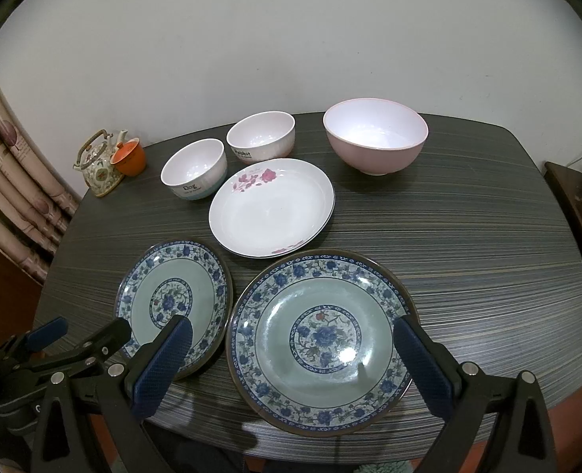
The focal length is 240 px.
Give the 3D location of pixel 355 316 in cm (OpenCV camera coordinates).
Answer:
(6.7, 8.3, 24.0)

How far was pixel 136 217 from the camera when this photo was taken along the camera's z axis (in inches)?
16.11

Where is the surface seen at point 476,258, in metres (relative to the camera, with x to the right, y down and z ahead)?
(0.234, 0.026, 0.243)

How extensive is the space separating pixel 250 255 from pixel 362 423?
216 mm

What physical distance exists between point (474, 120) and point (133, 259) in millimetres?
769

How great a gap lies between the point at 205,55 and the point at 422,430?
2.245 ft

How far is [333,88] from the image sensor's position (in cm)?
43.5

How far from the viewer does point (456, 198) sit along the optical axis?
299 millimetres

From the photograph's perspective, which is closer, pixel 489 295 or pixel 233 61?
pixel 489 295

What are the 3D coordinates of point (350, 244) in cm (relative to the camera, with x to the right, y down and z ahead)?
(7.3, 0.9, 29.1)

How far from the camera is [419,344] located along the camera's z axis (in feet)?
0.253

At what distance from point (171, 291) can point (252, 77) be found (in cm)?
43.5

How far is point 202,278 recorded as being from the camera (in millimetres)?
297

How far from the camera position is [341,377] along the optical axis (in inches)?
8.13

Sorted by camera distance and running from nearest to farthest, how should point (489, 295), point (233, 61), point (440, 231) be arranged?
point (489, 295), point (440, 231), point (233, 61)

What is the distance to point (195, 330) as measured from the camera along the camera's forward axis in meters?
0.259

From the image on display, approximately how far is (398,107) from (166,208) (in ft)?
1.399

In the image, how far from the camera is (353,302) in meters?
0.248

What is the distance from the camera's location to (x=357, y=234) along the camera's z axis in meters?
0.297

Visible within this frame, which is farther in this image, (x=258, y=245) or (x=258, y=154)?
(x=258, y=154)

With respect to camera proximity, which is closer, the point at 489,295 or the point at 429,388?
the point at 429,388

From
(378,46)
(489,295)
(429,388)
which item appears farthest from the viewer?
(378,46)

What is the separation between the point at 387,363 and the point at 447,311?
0.293ft
